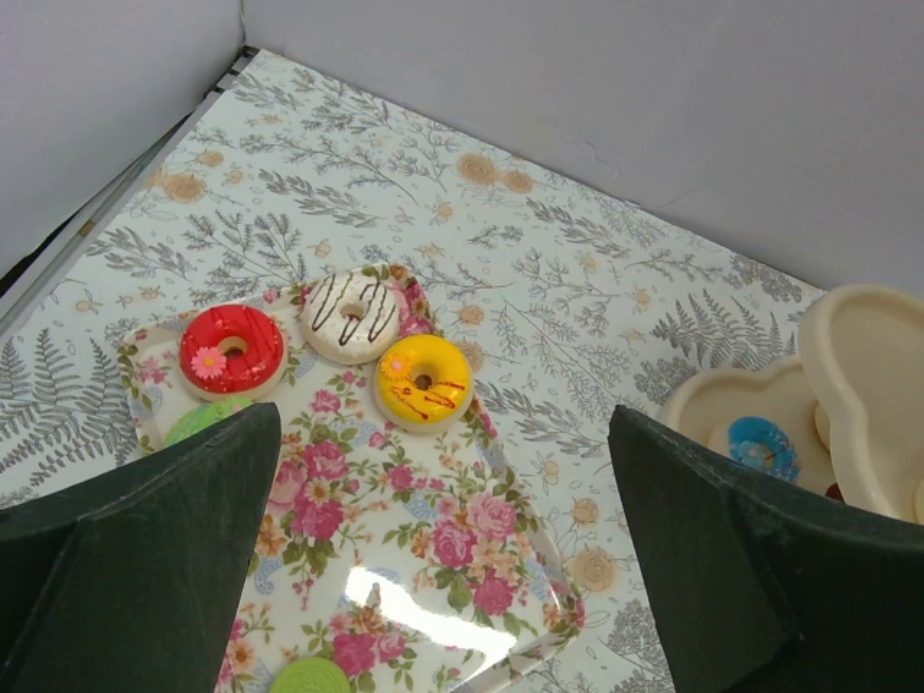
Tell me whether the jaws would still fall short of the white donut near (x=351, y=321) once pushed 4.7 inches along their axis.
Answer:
yep
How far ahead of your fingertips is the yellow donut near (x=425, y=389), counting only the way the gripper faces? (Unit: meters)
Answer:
roughly 0.153 meters
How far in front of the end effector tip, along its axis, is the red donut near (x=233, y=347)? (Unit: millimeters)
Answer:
roughly 156 millimeters
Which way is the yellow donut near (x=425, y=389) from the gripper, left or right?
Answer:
left
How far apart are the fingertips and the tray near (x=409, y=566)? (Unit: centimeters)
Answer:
roughly 23.7 centimeters
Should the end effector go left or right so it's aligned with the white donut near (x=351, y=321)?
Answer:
left
